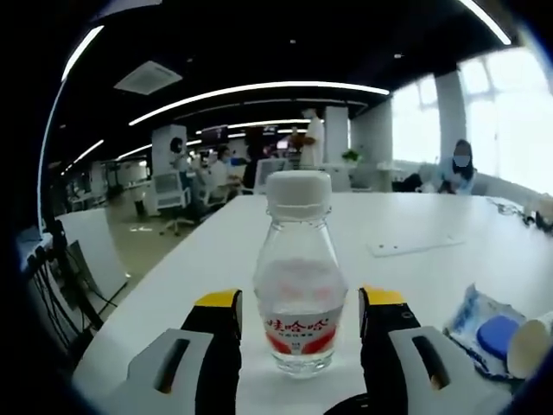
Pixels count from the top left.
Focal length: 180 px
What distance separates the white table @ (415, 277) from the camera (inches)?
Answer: Somewhere near 9.9 in.
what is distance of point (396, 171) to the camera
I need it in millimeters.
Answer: Close to 2637 mm.
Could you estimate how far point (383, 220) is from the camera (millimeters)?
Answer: Approximately 512 mm.
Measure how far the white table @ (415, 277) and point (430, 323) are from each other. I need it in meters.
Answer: Roughly 0.107 m.
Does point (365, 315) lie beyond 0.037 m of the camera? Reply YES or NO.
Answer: YES
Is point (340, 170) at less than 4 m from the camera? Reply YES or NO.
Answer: YES
